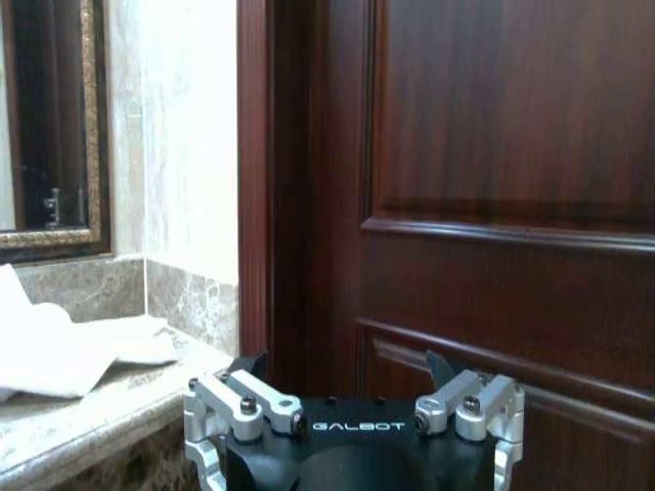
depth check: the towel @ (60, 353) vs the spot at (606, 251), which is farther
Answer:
the towel @ (60, 353)
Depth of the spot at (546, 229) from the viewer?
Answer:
41.5 cm
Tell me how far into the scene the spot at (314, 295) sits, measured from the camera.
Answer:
64.2 cm
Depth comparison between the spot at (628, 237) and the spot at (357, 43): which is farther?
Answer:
the spot at (357, 43)
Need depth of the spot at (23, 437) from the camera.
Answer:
39.9 cm
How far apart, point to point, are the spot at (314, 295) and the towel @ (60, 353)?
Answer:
40.6 cm
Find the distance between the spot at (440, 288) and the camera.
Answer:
49.7 cm
